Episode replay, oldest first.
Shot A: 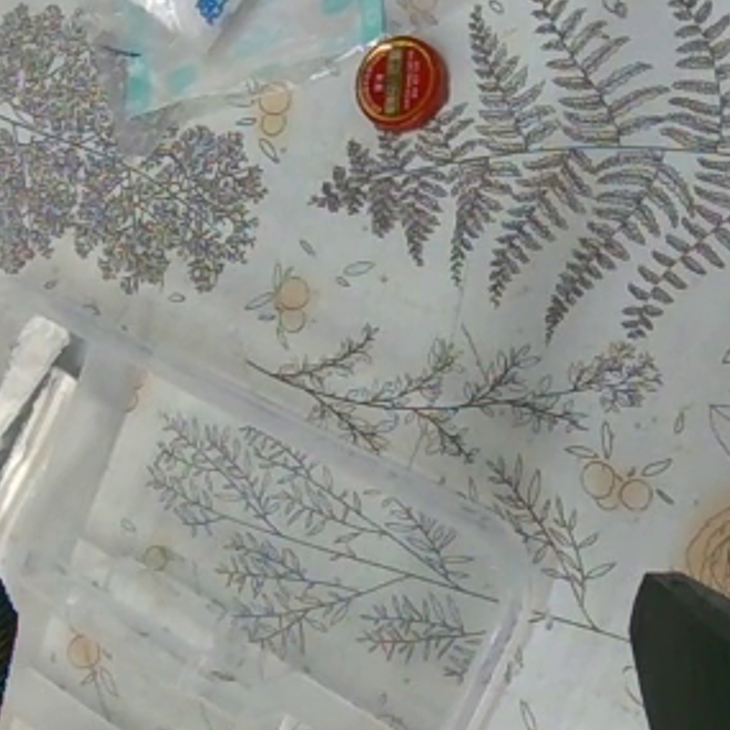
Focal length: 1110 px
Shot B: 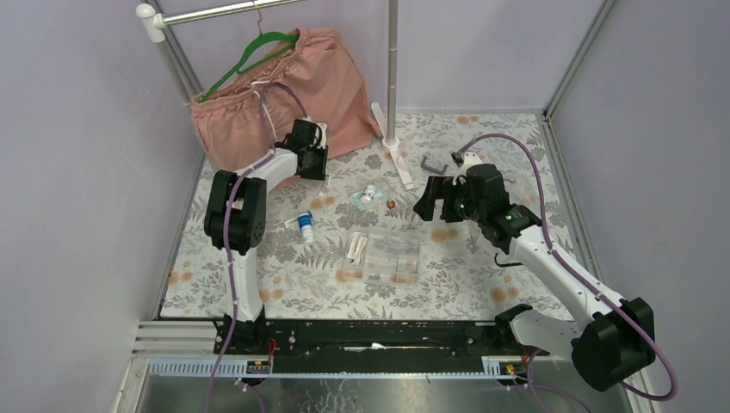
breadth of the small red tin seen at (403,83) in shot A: 2.7cm
